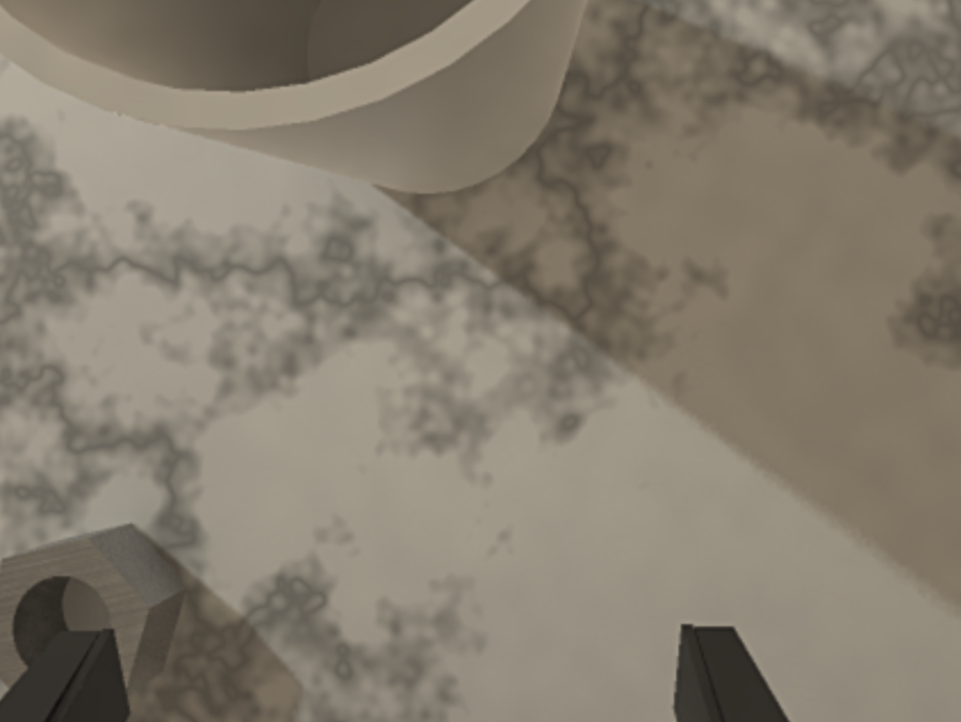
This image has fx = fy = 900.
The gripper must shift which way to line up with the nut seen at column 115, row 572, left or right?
I'm going with left.
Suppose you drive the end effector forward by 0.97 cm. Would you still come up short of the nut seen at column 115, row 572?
Yes
